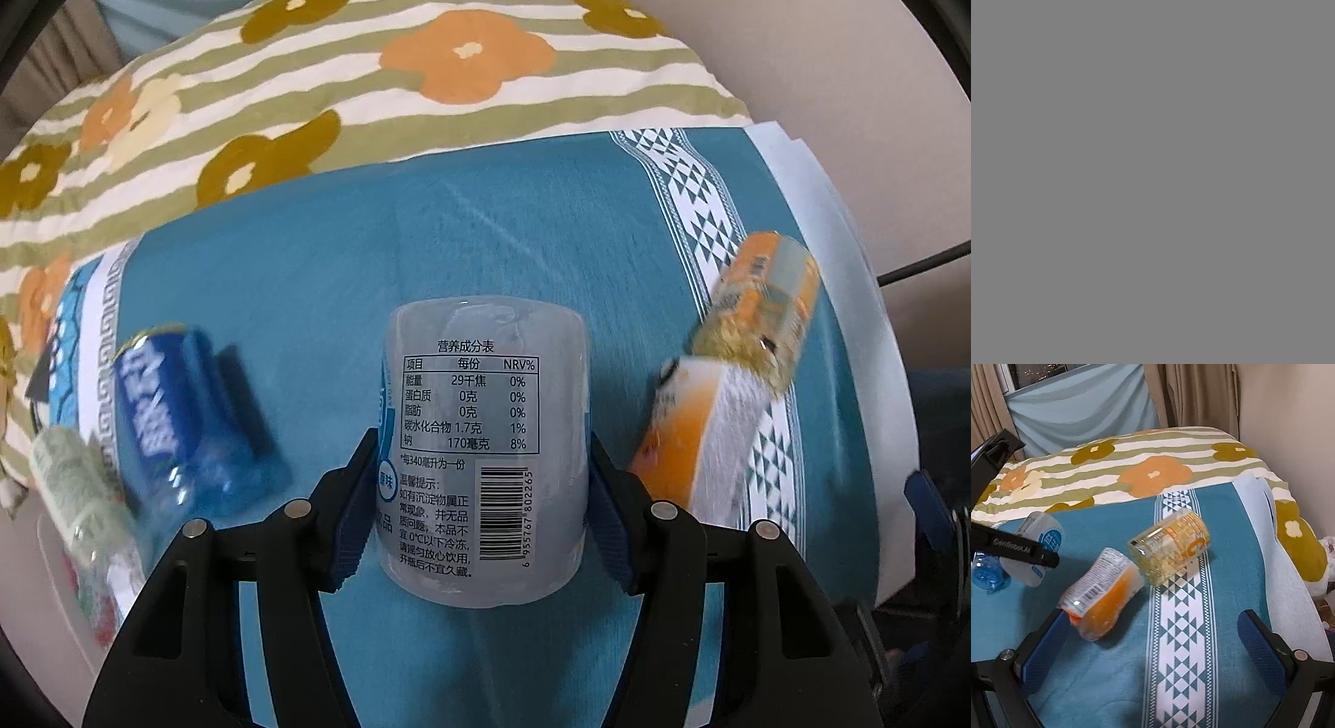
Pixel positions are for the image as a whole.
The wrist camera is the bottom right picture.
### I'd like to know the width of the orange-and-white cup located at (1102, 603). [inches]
About 2.0 inches.

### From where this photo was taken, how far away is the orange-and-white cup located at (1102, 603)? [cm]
About 17.8 centimeters.

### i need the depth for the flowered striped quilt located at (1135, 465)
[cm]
About 81.0 centimeters.

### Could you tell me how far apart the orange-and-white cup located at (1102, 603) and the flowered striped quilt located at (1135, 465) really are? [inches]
About 30.0 inches.

